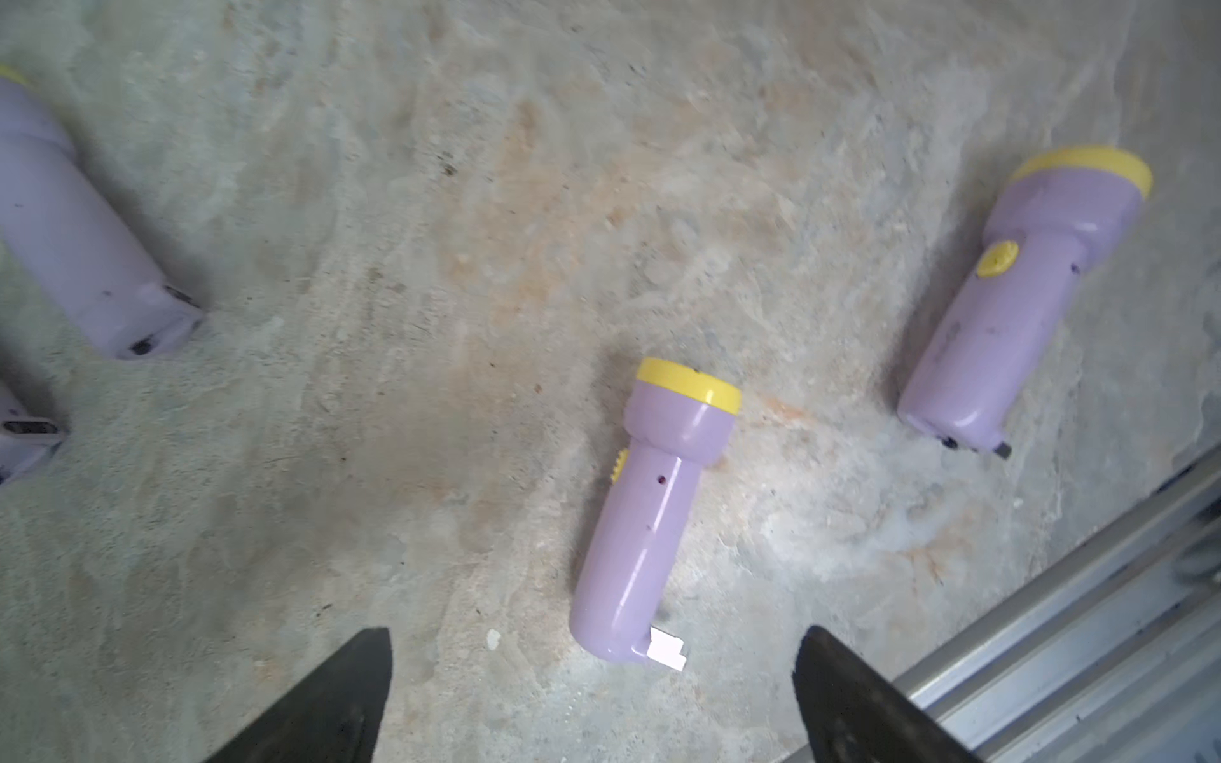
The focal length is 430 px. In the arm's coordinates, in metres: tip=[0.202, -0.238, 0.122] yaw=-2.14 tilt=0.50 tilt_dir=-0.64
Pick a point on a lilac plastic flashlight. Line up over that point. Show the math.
Lilac plastic flashlight: pixel (684, 406)
Going straight down, the gripper lands at: (586, 516)
Offset right in the image: about 0.038 m
Offset up in the image: about 0.049 m
Image right, in the arm's axes = (cos(yaw), sin(yaw)) = (cos(-2.14), sin(-2.14)) = (-0.539, -0.842)
Image up, in the arm's axes = (-sin(yaw), cos(yaw)) = (0.842, -0.539)
Move = offset right * image right + offset up * image up = 0.038 * (-0.539, -0.842) + 0.049 * (0.842, -0.539) = (0.021, -0.058) m
New position = tip + move = (0.202, -0.238) + (0.021, -0.058) = (0.223, -0.296) m
Length of the move = sqrt(0.021^2 + (-0.058)^2) = 0.062 m
Lined up to begin with (within 0.02 m)? 0.062 >= 0.02, so no
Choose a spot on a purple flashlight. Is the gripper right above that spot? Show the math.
Purple flashlight: pixel (99, 255)
Going straight down, the gripper lands at: (586, 516)
Offset right in the image: about -0.197 m
Offset up in the image: about 0.110 m
Image right, in the arm's axes = (cos(yaw), sin(yaw)) = (cos(-2.14), sin(-2.14)) = (-0.539, -0.842)
Image up, in the arm's axes = (-sin(yaw), cos(yaw)) = (0.842, -0.539)
Move = offset right * image right + offset up * image up = -0.197 * (-0.539, -0.842) + 0.110 * (0.842, -0.539) = (0.199, 0.107) m
New position = tip + move = (0.202, -0.238) + (0.199, 0.107) = (0.401, -0.131) m
Length of the move = sqrt(0.199^2 + 0.107^2) = 0.226 m
Lined up (within 0.02 m)? 0.226 >= 0.02, so no
